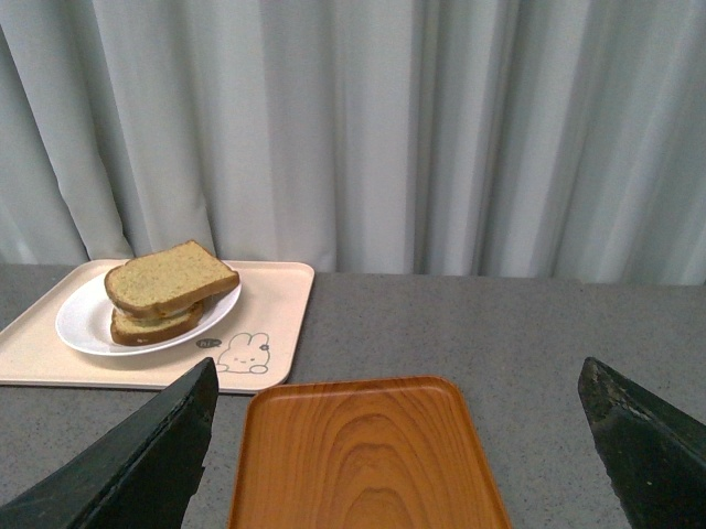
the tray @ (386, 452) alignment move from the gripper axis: 2.2 cm right and 28.0 cm down
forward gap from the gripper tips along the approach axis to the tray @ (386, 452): 19.1 cm
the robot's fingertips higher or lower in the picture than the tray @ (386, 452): higher
